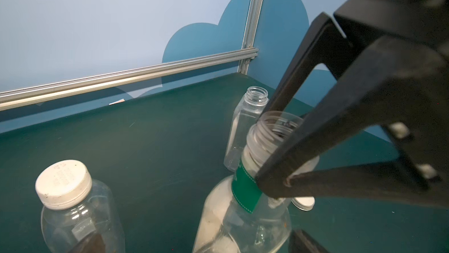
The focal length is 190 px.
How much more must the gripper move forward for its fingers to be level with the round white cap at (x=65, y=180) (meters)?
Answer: 0.055 m.
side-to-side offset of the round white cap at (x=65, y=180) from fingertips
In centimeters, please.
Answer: Left by 10.4 cm.
